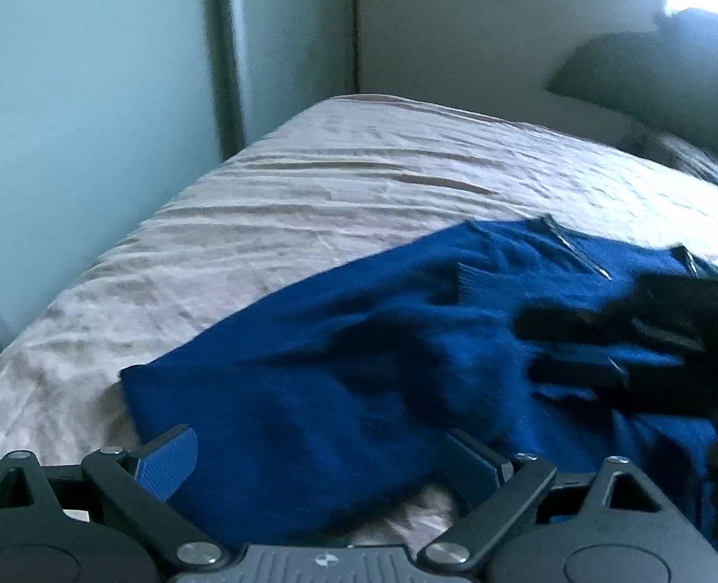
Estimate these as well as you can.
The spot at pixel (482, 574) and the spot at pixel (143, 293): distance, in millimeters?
278mm
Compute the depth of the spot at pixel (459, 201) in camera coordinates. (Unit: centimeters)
40.4cm
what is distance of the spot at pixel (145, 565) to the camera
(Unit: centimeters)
4.9cm
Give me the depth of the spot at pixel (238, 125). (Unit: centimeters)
91.9cm
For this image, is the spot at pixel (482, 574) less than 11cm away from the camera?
Yep
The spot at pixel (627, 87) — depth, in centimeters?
115.5cm
